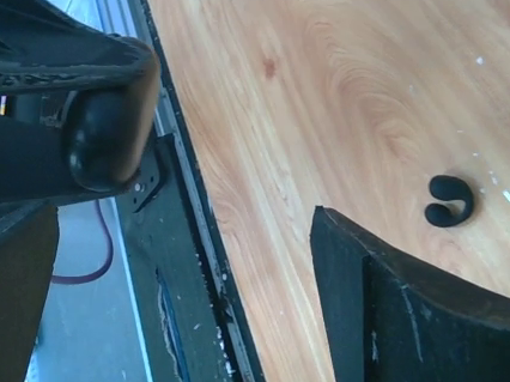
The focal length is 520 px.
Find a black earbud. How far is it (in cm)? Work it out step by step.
Pixel: (449, 189)
Edge pixels: (447, 226), (454, 178)
Size in pixels = sqrt((454 - 447)**2 + (226 - 178)**2) = 49 px
True size ~ 2.5 cm
Depth = focal length * true size / size in pixels = 520 * 2.5 / 49 = 26.5 cm
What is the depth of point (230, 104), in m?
0.431
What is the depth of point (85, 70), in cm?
14.6
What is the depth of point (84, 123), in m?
0.152
